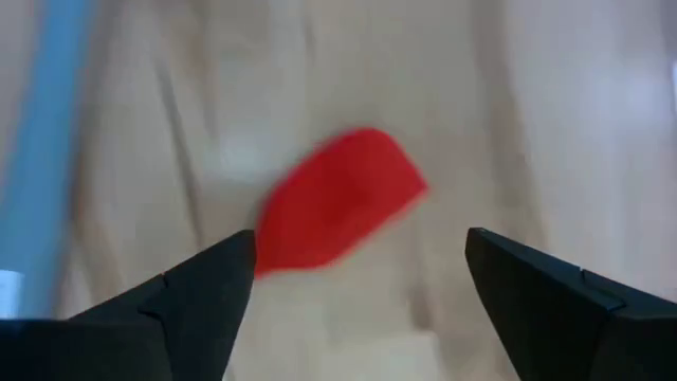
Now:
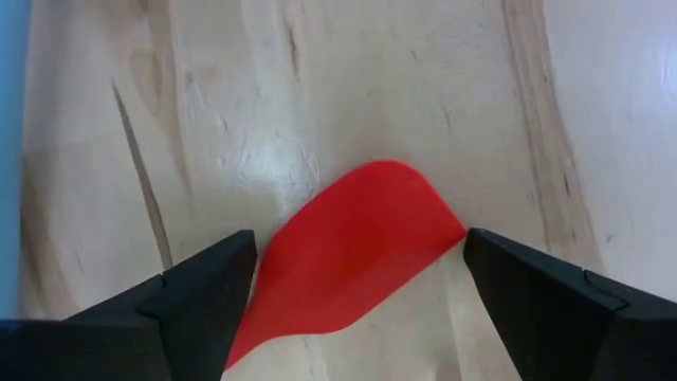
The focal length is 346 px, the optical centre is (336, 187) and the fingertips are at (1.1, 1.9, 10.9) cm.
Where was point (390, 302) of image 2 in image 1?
[369, 244]
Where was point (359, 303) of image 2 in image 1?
[343, 245]
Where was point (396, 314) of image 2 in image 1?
[375, 255]
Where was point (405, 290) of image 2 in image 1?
[381, 235]
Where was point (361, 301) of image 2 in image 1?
[345, 243]
